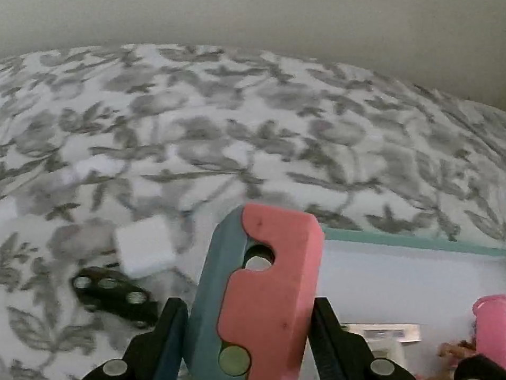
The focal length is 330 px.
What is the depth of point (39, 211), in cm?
27.2
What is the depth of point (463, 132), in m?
0.388
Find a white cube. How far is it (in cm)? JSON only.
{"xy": [144, 244], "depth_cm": 23.7}
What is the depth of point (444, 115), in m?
0.401
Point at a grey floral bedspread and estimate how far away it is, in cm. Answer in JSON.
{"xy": [5, 172], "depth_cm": 29.4}
